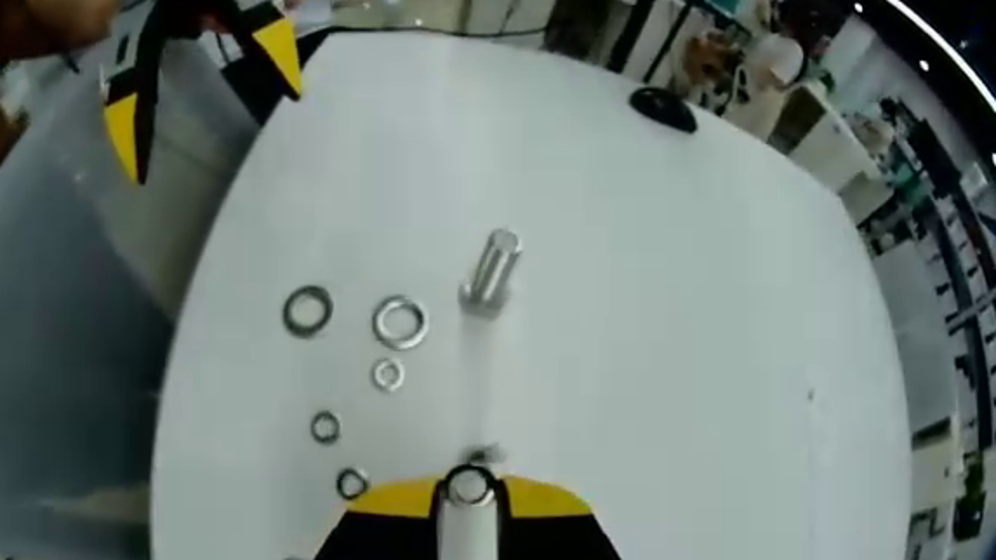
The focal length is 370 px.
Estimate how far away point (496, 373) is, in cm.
22.6
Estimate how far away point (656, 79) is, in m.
1.54
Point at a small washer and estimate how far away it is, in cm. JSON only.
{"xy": [395, 303], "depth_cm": 23.4}
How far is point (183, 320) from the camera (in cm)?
20.9
